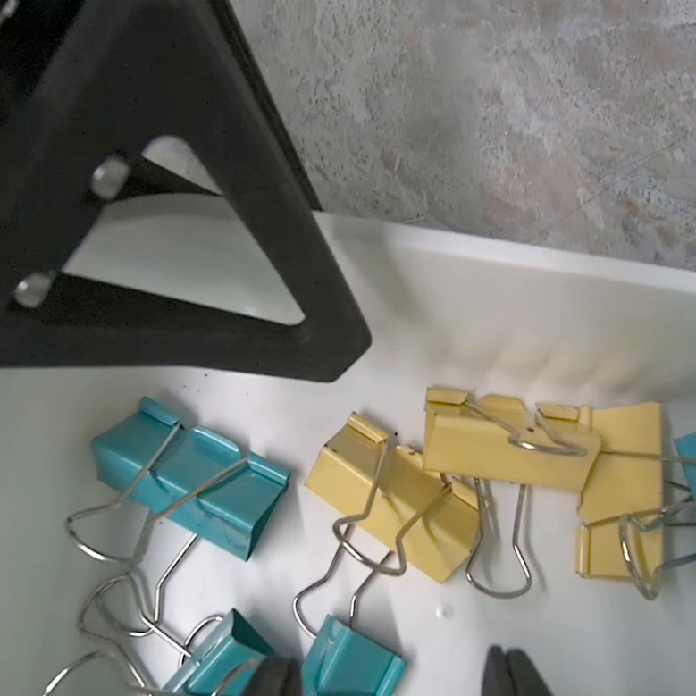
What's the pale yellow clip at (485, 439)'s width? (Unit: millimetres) 25 millimetres
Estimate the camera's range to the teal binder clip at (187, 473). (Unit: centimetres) 18.0 centimetres
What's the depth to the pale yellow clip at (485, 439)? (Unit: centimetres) 17.9 centimetres
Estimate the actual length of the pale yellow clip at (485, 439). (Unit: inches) 2.0 inches
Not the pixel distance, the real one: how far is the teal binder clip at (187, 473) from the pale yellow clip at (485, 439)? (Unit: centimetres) 8.9 centimetres
